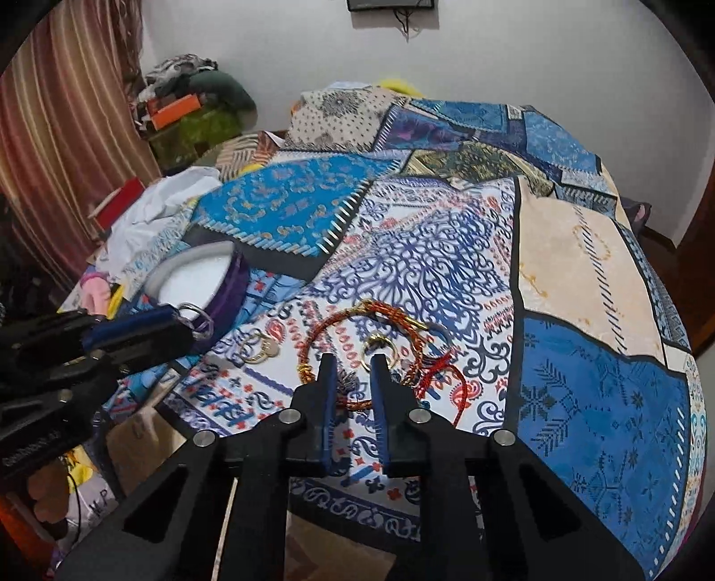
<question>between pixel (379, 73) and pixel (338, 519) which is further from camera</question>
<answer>pixel (379, 73)</answer>
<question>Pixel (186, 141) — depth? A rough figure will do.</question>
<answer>117 cm</answer>
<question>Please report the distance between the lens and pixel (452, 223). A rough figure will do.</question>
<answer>18 cm</answer>
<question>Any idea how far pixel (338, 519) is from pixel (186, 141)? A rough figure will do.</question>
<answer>169 cm</answer>
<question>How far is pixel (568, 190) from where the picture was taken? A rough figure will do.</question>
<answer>35 cm</answer>
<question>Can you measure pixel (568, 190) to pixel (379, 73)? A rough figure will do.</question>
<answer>118 cm</answer>
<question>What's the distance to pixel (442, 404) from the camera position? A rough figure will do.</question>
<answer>11 cm</answer>
